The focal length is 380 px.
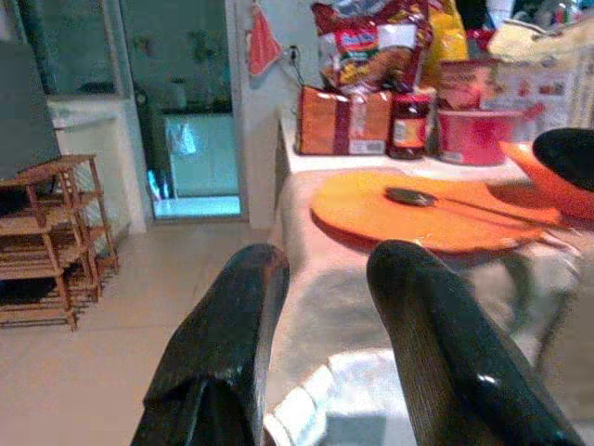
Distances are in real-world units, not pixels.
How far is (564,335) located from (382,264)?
0.330m

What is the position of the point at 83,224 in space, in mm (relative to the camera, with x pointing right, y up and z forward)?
(-818, -8, 1419)

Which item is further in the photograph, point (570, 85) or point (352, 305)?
point (570, 85)

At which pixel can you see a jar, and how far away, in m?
(409, 125), 0.629 m

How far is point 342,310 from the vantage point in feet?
0.943

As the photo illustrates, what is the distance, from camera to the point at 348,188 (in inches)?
16.68

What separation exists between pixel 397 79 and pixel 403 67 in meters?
0.021

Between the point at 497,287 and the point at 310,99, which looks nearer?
the point at 497,287

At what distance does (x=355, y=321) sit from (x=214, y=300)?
0.239m

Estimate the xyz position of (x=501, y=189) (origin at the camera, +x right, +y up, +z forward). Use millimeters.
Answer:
(215, 35, 404)

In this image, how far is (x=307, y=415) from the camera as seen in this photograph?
269mm

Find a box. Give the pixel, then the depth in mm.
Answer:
[339,121], 665 mm

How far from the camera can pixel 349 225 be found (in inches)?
12.99

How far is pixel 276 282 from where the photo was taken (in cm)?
8.7

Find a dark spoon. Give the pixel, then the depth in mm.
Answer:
[412, 196], 385 mm

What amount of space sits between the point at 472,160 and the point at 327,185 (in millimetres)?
286

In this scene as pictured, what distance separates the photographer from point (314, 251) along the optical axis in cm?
30.1

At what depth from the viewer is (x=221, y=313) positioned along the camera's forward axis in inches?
2.60

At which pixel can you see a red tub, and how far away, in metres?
(473, 136), 0.583 metres

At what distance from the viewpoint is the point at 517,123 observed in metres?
0.589
